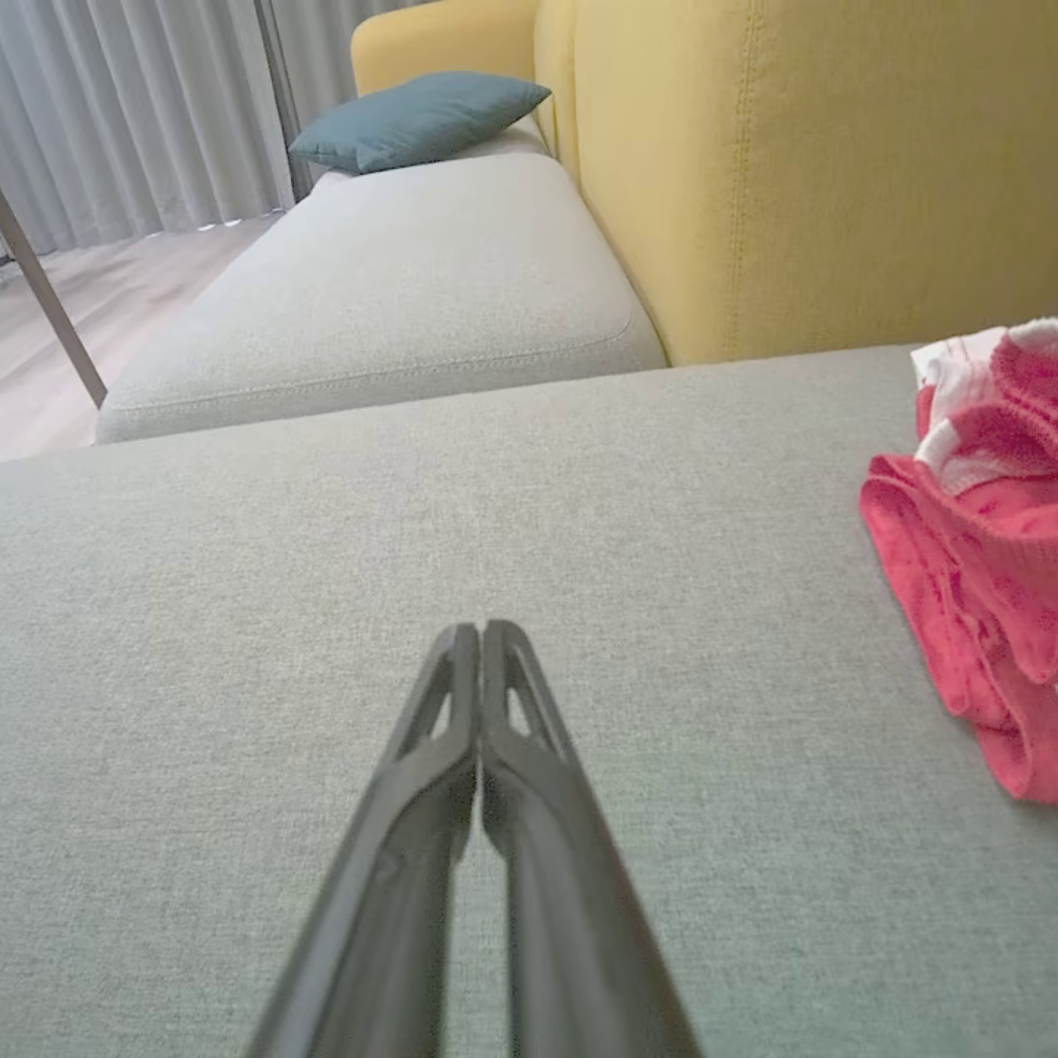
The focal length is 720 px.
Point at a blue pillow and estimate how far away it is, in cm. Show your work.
Pixel: (416, 122)
Opposite edges: (308, 159), (530, 83)
Span in pixels = sqrt((530 - 308)^2 + (159 - 83)^2) = 235 px
Physical span ≈ 52.9 cm
Distance from the camera = focal length * physical span / span in pixels = 720 * 52.9 / 235 = 162.1 cm
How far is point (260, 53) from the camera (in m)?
3.112
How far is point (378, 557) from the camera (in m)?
0.317
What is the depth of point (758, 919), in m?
0.184
